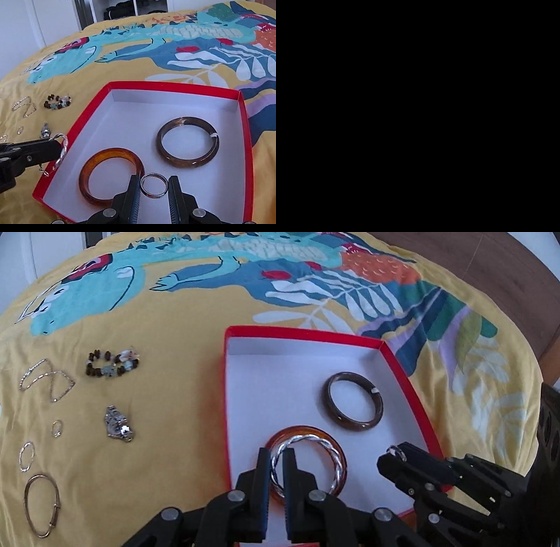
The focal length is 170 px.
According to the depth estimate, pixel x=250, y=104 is 21.9 cm from the camera.
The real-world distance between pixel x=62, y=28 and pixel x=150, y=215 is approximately 221.7 cm.
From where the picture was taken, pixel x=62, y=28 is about 177.3 cm away.
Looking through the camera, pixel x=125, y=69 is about 37.6 cm away.
